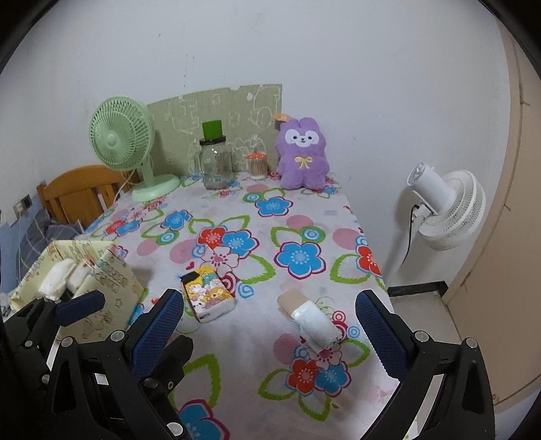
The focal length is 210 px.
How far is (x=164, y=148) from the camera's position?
0.623m

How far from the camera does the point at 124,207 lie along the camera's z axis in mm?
516

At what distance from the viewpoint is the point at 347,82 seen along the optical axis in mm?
468

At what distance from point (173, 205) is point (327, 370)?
0.486m

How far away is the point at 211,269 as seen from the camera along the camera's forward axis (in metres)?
0.279

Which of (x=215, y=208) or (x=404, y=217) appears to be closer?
(x=215, y=208)

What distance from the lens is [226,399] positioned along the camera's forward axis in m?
0.155

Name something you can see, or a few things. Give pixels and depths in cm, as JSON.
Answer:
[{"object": "purple plush", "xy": [302, 153], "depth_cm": 49.7}, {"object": "cartoon-printed packet", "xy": [207, 298], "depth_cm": 23.8}, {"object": "white floor fan", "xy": [442, 206], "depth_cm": 46.2}]

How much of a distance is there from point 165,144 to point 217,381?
70.9 cm

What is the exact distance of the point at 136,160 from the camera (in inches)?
17.79

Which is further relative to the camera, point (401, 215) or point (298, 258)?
point (401, 215)

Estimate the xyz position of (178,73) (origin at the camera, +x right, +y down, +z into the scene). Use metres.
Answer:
(-0.285, -0.500, 0.469)

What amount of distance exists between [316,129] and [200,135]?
0.362 m

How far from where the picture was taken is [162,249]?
0.353 metres

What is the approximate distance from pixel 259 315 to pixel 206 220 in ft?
0.831

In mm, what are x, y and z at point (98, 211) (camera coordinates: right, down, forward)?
(-825, -99, 761)

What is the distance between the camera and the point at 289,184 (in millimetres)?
518

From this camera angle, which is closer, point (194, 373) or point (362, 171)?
point (194, 373)
